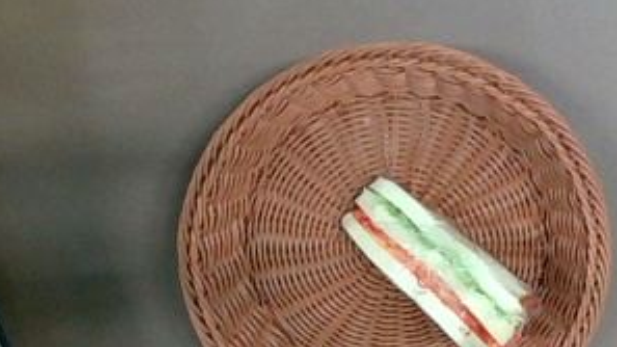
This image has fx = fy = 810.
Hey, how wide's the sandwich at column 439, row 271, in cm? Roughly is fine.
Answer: 5
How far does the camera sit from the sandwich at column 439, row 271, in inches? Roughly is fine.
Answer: 20
